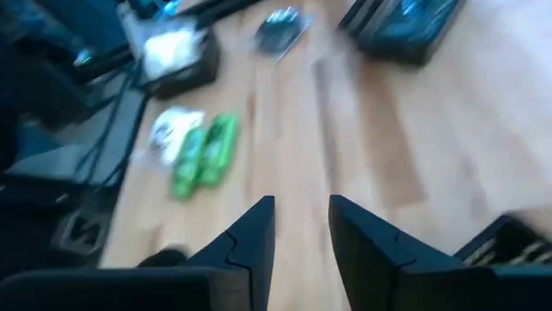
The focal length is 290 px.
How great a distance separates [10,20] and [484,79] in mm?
817

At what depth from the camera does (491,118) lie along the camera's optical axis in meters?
0.261

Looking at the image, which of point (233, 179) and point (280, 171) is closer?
point (280, 171)

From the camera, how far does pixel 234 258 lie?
0.061 meters

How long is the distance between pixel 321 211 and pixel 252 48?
1.039 ft

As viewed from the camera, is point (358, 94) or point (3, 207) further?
point (3, 207)

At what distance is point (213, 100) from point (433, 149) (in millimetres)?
317

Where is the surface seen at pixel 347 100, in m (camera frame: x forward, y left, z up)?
(0.342, -0.085, 0.065)

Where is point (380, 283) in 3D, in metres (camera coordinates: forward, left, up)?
(0.065, -0.024, -0.029)

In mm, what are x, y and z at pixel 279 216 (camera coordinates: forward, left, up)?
(303, -3, -64)

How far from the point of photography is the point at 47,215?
57.3 cm

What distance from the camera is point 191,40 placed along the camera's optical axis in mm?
481

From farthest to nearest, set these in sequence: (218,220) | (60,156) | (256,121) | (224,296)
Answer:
(60,156) → (256,121) → (218,220) → (224,296)

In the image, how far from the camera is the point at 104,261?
1.228 ft

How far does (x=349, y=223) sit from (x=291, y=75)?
35.1 centimetres

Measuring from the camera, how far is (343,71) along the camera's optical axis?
36.9 cm

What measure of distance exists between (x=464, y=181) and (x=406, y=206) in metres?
0.053

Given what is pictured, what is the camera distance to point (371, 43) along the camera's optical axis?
0.327 m

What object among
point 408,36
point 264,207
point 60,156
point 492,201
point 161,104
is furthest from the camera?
point 60,156

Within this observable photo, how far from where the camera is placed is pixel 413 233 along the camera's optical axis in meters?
0.242

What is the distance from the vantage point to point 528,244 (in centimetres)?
17.0

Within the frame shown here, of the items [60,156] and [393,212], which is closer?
[393,212]

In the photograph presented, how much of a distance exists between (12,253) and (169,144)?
0.396m
